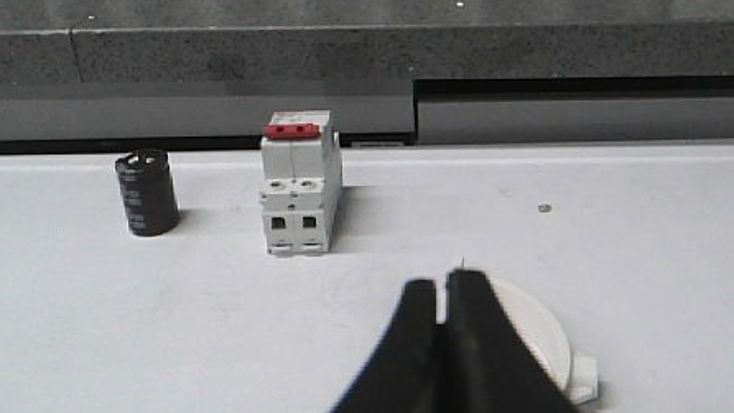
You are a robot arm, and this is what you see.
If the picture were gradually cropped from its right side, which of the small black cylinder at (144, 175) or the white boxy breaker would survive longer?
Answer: the small black cylinder
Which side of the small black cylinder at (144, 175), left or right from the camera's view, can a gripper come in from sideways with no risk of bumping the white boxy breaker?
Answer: left
